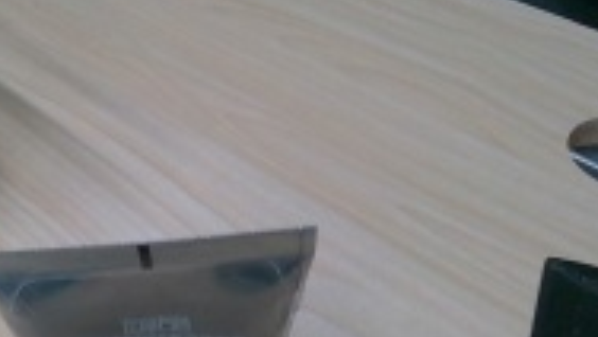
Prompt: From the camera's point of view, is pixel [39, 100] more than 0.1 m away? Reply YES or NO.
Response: YES

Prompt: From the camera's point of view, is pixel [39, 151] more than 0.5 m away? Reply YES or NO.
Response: NO

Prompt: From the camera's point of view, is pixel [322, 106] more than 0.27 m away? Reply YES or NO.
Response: YES

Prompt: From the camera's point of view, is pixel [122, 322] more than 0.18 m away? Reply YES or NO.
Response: NO

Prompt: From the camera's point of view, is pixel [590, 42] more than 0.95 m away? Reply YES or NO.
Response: NO

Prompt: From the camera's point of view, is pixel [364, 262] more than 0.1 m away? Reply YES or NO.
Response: YES

